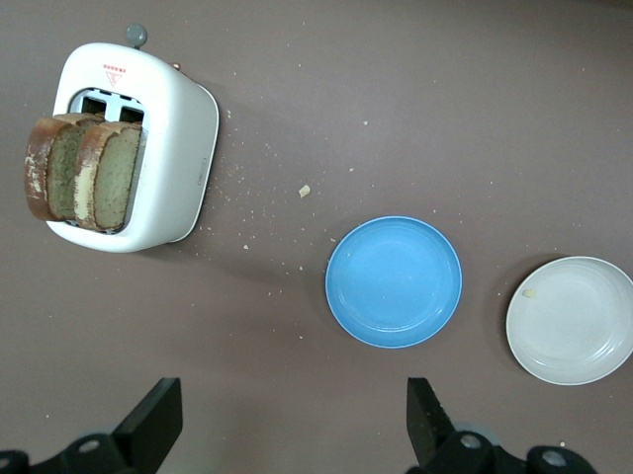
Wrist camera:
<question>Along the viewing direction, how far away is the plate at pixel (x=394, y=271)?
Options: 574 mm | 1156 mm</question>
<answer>574 mm</answer>
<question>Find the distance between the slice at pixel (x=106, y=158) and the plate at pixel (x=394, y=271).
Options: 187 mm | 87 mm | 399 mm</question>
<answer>399 mm</answer>
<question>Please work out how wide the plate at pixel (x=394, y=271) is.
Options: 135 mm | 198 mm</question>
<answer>198 mm</answer>
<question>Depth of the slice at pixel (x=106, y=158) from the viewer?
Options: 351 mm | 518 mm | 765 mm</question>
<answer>351 mm</answer>
